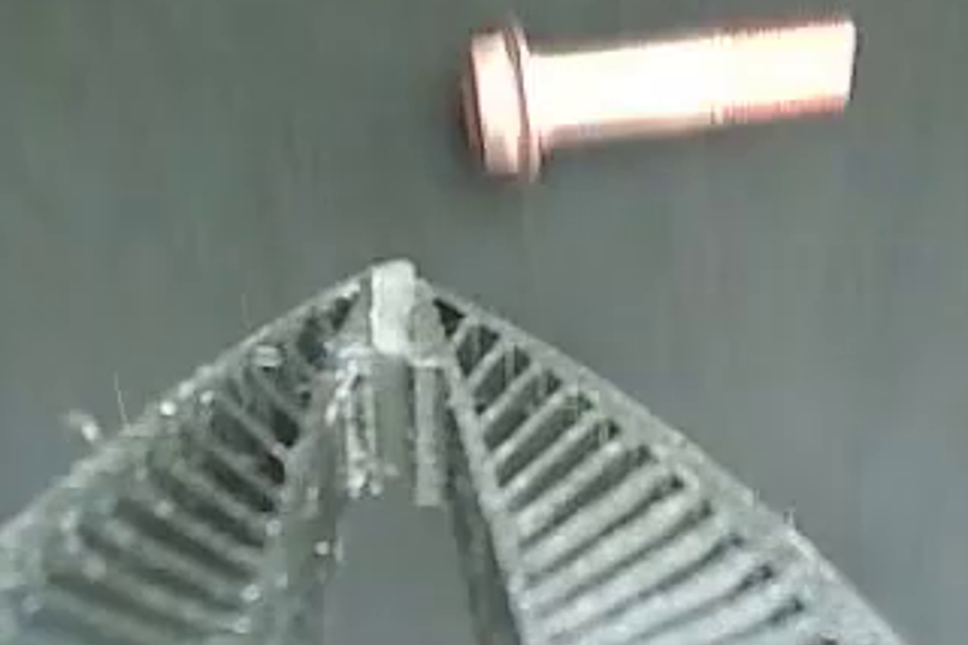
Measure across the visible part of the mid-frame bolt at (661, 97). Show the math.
Actual size ≈ 6.9 cm
Edge pixels: (463, 106), (850, 89)
Size in the image = √((850 - 463)² + (106 - 89)²) = 387 px
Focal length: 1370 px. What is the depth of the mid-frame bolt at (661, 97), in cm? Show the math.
Depth = focal length · actual size / size in the image = 1370 · 6.9 / 387 = 24.4 cm
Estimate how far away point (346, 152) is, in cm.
23.0
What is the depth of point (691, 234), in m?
0.246
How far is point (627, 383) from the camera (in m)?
0.251
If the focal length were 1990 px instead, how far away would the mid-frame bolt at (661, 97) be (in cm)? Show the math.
Depth = focal length · actual size / size in the image = 1990 · 6.9 / 387 = 35.5 cm
